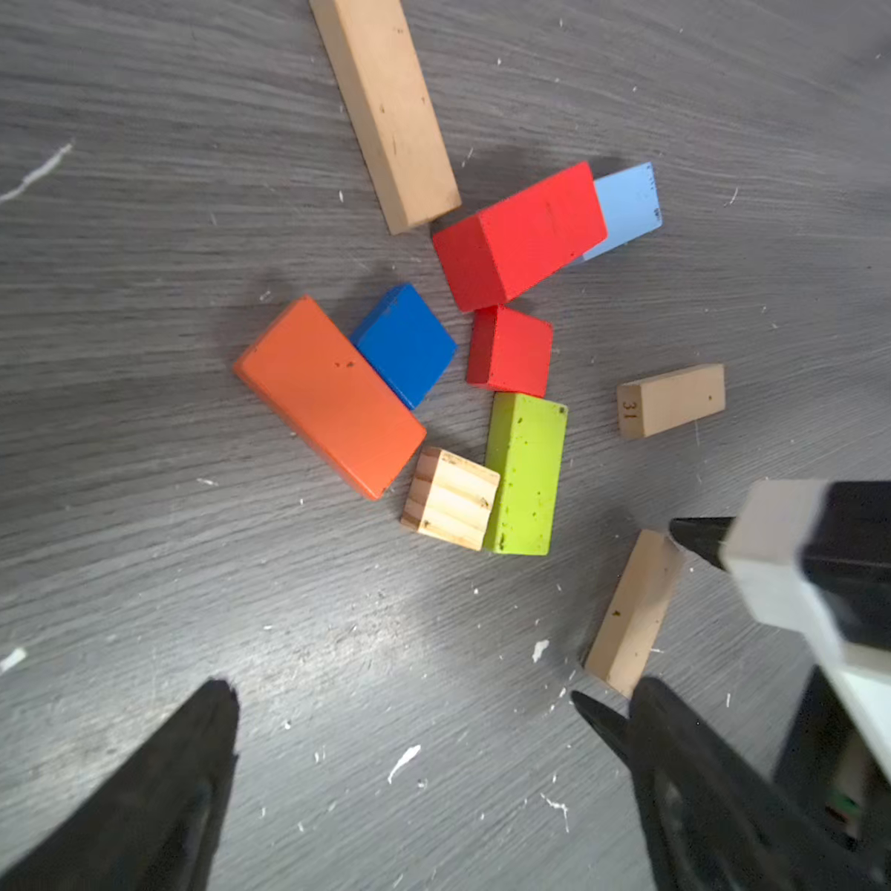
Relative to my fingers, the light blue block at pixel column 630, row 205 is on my right.
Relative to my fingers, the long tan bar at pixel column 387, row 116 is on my left.
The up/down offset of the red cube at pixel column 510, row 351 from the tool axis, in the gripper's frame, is 2.4 cm up.
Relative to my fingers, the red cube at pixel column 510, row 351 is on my right.
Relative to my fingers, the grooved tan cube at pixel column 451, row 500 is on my right.
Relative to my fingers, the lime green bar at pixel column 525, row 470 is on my right.
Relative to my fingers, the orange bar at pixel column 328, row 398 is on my left.
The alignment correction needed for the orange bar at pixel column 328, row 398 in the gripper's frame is 2.9 cm left and 2.5 cm up.
